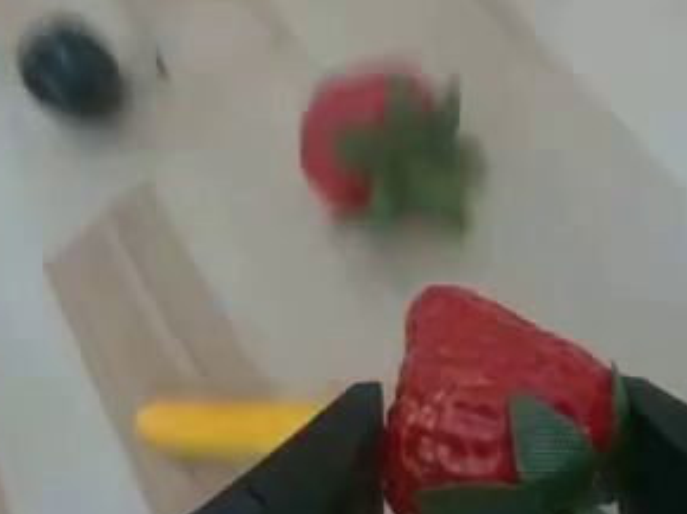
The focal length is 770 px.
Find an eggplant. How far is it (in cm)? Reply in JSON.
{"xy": [67, 62], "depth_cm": 19.1}
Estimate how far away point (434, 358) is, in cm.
9.9
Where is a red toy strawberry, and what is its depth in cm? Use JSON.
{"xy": [508, 410], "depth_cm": 9.1}
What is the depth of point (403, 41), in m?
0.181
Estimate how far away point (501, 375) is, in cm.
9.5
